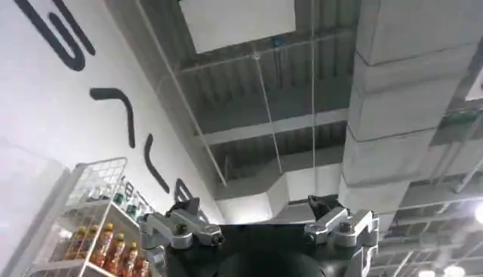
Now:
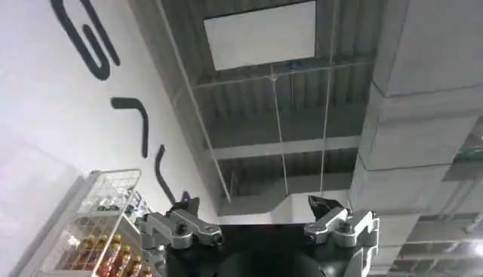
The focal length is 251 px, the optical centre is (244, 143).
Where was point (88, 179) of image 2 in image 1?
[74, 172]
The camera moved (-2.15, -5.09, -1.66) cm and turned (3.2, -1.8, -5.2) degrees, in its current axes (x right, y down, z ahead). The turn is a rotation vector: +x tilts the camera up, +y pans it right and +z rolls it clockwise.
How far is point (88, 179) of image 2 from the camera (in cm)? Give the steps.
In image 1: (74, 172)
Lens distortion: small
Corrected for the turn = (74, 172) rotated by (-3.2, 1.8, 5.2) degrees = (82, 171)
Parallax in y = 171 - 179 = -8 px, too small to triangulate
Estimated depth ≈ 138.0 cm
